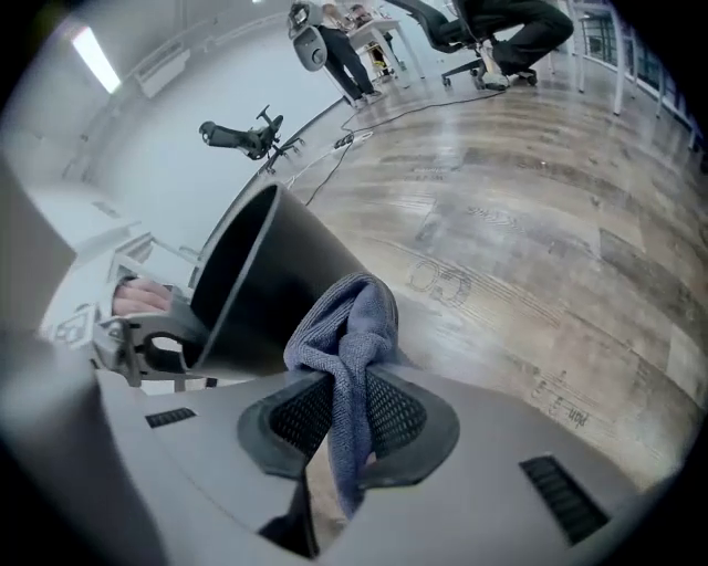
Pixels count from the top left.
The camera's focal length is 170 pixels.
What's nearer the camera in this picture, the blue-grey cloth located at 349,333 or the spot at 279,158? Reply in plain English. In the comparison between the blue-grey cloth located at 349,333 and the spot at 279,158, the closer to the camera is the blue-grey cloth located at 349,333.
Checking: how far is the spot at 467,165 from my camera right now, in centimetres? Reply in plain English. The distance from the camera to the spot at 467,165 is 33.7 cm.
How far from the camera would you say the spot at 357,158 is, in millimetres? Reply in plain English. From where the picture was taken, the spot at 357,158 is about 665 mm away.
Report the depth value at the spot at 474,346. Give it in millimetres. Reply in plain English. The camera sees the spot at 474,346 at a depth of 204 mm.
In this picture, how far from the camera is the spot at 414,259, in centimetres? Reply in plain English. The camera sees the spot at 414,259 at a depth of 31.7 cm.
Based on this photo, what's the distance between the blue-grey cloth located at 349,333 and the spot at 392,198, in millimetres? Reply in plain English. The blue-grey cloth located at 349,333 and the spot at 392,198 sit about 429 mm from each other.
